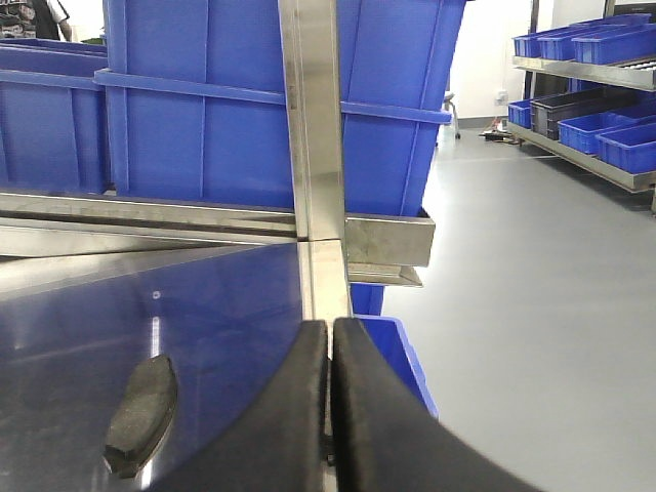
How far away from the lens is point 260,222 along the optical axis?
687 millimetres

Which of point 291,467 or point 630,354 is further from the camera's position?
point 630,354

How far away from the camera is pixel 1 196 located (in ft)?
2.142

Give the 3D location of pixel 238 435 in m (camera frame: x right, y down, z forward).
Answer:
(-0.013, 0.030, 0.073)

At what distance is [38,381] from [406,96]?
53.3cm

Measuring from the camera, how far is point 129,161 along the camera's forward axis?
2.291 feet

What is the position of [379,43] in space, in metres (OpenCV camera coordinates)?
(0.067, -0.241, 0.657)

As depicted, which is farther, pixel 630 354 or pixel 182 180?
pixel 630 354

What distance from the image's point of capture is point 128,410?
345mm

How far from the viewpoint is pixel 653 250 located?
2498 mm

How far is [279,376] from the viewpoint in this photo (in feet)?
0.309

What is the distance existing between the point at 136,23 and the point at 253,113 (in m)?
0.176

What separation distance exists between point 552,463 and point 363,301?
0.725 meters

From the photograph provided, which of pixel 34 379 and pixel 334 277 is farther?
pixel 334 277

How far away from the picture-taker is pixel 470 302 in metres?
2.114

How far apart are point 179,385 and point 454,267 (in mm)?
2169

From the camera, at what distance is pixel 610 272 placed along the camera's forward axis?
232.1cm

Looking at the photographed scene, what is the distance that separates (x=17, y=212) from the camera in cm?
66.3

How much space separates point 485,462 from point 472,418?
5.170 feet

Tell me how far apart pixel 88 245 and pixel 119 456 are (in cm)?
38.7

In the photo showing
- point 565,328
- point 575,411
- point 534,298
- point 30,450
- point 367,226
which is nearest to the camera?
point 30,450

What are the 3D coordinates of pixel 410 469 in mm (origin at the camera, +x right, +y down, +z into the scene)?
(10, 29, 62)

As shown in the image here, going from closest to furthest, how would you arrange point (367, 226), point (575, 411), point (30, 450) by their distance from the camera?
point (30, 450), point (367, 226), point (575, 411)
